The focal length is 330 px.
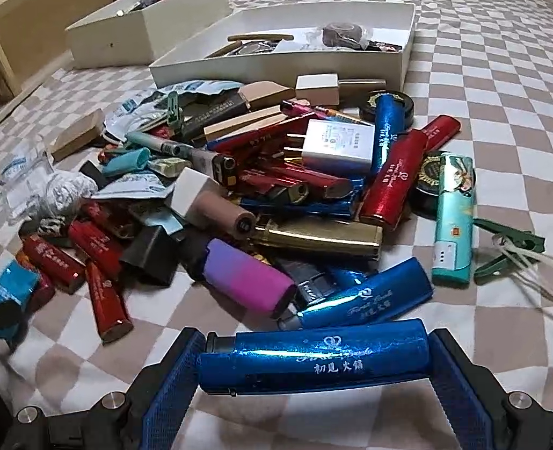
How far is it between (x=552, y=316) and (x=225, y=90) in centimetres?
31.4

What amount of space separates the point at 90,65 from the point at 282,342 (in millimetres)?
794

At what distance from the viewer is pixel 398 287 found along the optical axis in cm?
15.1

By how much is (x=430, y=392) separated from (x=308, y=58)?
297mm

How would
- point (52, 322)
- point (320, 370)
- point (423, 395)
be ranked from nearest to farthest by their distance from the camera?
point (320, 370) < point (423, 395) < point (52, 322)

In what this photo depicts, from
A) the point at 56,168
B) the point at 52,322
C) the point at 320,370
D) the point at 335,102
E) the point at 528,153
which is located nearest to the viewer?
the point at 320,370

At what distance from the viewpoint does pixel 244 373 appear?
0.098 meters

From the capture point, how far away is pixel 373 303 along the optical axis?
0.149 metres

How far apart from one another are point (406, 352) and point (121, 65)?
72.0 centimetres

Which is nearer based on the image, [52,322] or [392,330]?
[392,330]

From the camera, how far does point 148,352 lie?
0.519ft

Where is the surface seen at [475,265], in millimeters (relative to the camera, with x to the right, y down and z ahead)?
(109, 21, 157)

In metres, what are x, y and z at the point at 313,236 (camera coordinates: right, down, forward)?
(0.020, 0.006, 0.176)

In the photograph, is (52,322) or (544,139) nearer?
(52,322)

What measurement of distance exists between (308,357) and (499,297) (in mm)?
113

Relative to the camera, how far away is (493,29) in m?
0.434

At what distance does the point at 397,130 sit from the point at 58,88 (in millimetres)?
707

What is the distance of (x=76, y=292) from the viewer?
0.202m

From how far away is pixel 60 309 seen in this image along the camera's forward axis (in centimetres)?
19.3

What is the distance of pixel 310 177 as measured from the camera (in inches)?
7.37

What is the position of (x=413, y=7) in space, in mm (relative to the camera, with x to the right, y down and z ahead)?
(203, -351, 410)

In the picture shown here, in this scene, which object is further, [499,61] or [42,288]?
[499,61]

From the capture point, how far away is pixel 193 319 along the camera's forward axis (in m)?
0.170
